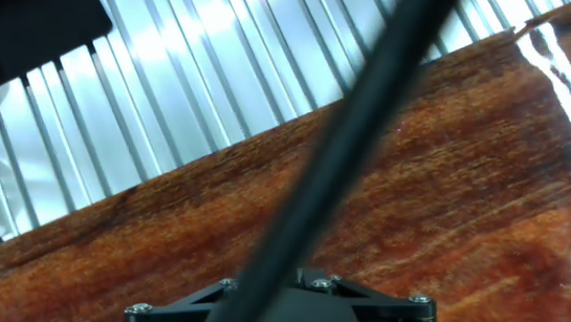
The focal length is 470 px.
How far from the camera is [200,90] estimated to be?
0.53 meters

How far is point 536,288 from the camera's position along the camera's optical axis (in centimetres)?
49.4

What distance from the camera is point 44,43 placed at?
20.79 inches

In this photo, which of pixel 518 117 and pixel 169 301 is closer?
pixel 169 301

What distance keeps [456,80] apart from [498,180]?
4.69 inches

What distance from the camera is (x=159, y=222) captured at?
19.61 inches

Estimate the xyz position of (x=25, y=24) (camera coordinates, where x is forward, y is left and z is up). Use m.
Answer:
(0.530, 0.291, 0.153)

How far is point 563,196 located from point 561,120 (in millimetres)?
85

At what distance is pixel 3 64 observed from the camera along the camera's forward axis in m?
0.52

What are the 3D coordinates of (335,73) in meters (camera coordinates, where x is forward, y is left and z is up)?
(0.531, -0.057, 0.098)

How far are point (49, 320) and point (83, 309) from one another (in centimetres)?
3.4

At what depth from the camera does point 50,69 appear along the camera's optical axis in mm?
527

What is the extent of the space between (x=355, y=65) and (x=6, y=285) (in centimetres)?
43.4

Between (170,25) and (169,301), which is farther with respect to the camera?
(170,25)

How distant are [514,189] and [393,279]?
0.538 feet

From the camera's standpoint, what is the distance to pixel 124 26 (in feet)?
1.76

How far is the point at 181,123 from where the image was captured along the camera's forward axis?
0.52 m

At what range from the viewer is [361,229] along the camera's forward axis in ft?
1.64

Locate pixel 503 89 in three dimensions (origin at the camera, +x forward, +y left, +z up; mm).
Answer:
(530, -243, 79)

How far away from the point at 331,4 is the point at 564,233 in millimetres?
355

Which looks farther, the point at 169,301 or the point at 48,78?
the point at 48,78
